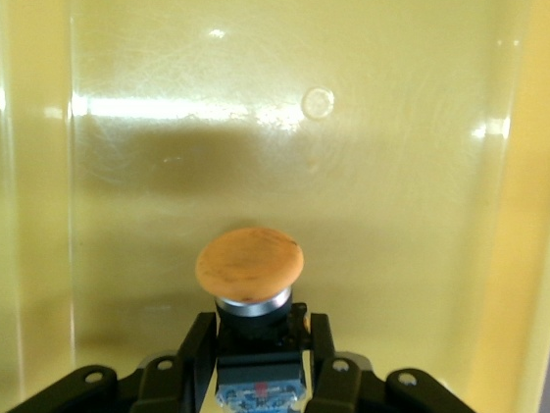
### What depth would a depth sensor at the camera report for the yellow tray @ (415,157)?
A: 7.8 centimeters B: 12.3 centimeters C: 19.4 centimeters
C: 19.4 centimeters

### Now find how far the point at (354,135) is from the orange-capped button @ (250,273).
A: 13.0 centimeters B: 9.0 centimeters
B: 9.0 centimeters

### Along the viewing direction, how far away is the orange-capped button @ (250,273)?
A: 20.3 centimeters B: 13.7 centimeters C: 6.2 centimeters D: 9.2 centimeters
B: 13.7 centimeters

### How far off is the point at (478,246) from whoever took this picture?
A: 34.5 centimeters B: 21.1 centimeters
B: 21.1 centimeters

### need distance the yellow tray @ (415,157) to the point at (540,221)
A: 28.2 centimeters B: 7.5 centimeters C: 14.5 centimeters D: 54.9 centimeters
B: 7.5 centimeters

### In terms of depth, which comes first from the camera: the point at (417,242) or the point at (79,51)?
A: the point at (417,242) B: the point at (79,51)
B: the point at (79,51)

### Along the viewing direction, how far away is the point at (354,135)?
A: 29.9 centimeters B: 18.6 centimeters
B: 18.6 centimeters

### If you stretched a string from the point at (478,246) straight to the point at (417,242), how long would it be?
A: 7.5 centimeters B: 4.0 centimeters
B: 4.0 centimeters

